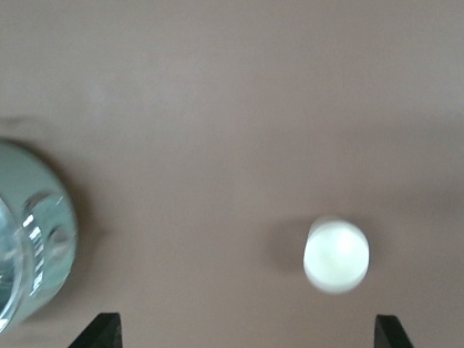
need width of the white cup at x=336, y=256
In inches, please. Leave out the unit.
3.0
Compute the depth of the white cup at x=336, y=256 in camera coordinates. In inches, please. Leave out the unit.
20.2
